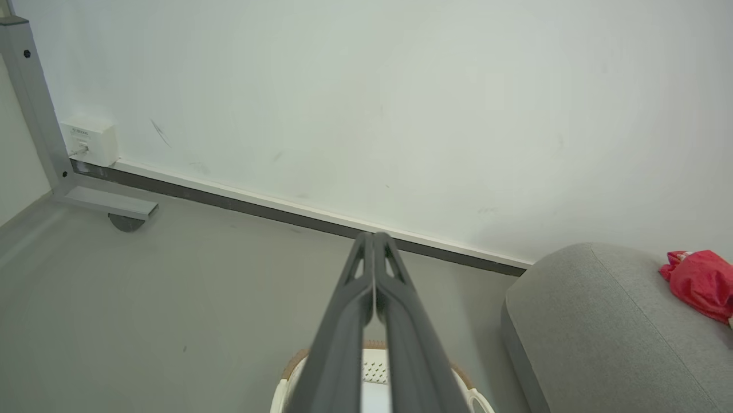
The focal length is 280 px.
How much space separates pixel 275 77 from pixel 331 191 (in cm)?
29.0

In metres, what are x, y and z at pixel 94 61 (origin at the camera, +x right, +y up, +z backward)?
(-0.554, 0.318, -0.537)

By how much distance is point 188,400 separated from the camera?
0.422m

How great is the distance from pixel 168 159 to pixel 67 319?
0.388m

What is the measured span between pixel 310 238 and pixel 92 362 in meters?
0.488

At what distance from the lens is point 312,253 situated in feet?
2.423

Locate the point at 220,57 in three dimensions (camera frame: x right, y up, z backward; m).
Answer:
(-0.287, 0.315, -0.539)

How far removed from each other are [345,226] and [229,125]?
379 millimetres

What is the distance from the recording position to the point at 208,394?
1.428 feet

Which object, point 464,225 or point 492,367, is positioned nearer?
point 492,367

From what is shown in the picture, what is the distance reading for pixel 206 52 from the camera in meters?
0.534

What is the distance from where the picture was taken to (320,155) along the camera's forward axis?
67.0cm

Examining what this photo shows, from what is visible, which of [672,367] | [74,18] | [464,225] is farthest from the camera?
[464,225]

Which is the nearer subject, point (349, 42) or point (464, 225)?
point (349, 42)

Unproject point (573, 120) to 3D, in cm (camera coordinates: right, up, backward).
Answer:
(46.4, 21.9, -61.4)

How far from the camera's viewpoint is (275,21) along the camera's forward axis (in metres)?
0.505

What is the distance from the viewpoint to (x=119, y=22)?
1.635 feet

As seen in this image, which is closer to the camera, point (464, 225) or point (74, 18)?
point (74, 18)

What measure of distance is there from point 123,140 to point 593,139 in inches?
43.55

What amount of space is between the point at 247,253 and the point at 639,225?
110.8 cm

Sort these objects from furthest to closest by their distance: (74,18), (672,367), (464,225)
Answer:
(464,225)
(74,18)
(672,367)

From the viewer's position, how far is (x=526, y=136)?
2.092 feet

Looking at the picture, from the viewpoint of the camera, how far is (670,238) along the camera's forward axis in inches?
32.70
